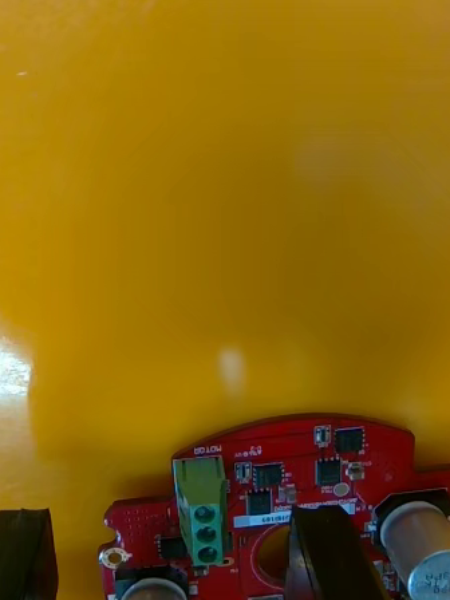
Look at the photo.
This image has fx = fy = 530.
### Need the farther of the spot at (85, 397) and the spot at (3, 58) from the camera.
The spot at (85, 397)

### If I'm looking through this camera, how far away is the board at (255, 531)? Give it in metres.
0.123 m

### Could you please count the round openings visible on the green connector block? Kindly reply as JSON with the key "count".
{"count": 3}

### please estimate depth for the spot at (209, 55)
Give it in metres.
0.080 m

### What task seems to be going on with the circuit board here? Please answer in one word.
Handling

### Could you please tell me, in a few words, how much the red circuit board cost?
Can't tell from the photo.

